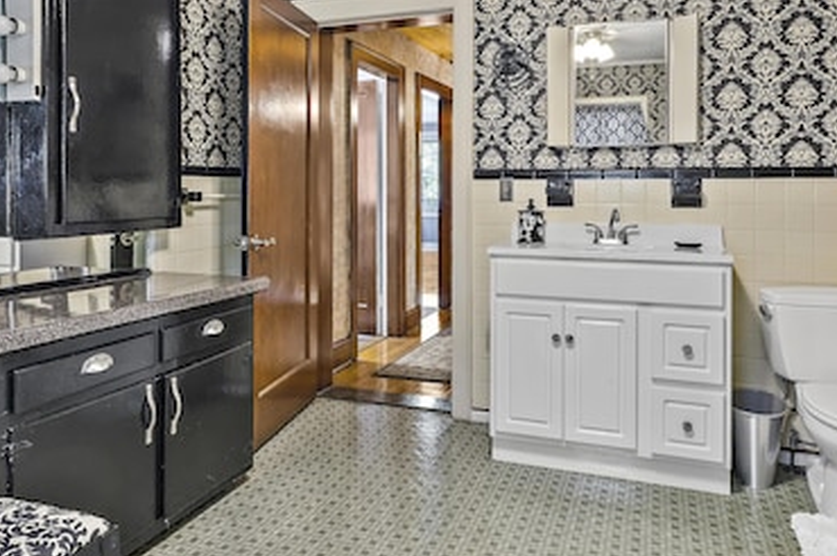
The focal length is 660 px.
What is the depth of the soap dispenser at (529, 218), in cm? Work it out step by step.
Edges: (532, 197), (530, 245)
True size ≈ 22.4 cm
Apparent size = sqrt((532 - 530)^2 + (245 - 197)^2) = 48 px
Depth = focal length * true size / apparent size = 660 * 22.4 / 48 = 308.0 cm
